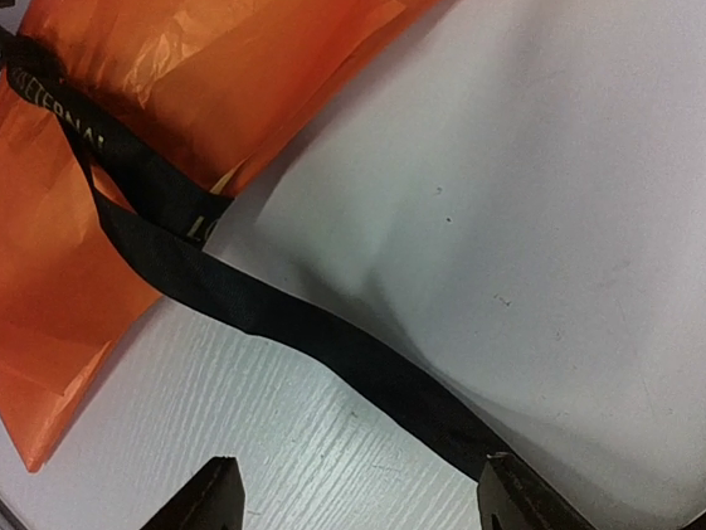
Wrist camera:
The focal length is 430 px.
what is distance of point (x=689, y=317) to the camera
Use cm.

15.3 cm.

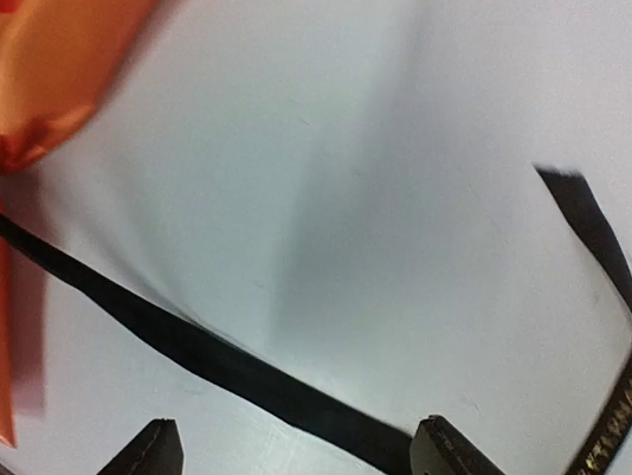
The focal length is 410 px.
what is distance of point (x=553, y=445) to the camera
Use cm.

19.4 cm.

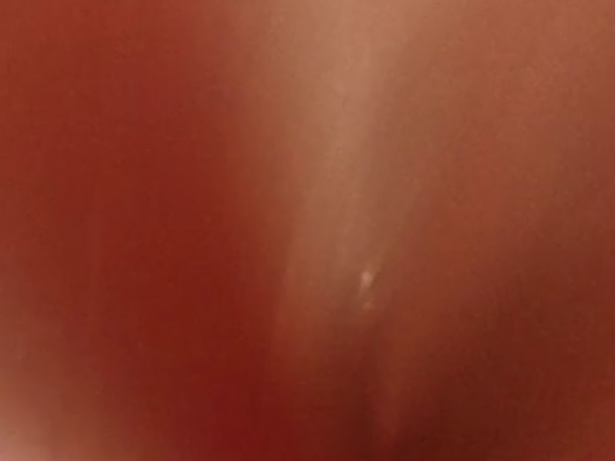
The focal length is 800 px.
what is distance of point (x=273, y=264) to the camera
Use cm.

9.2 cm.

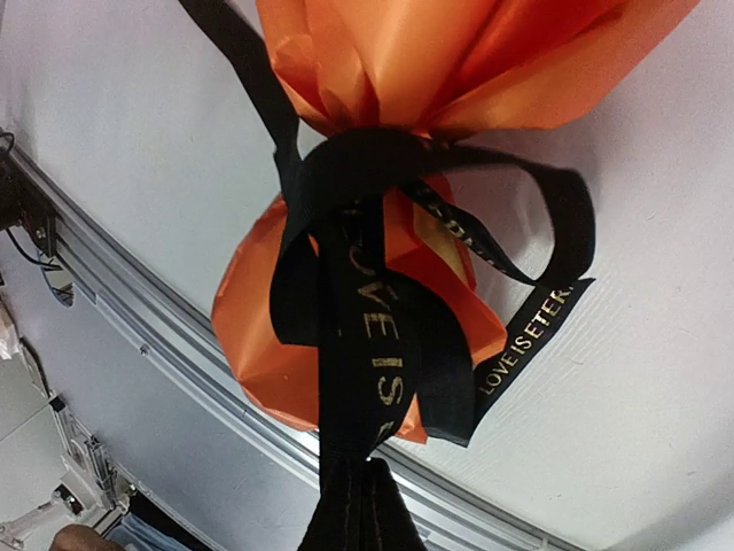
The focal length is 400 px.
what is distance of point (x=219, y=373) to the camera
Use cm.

32.0 cm.

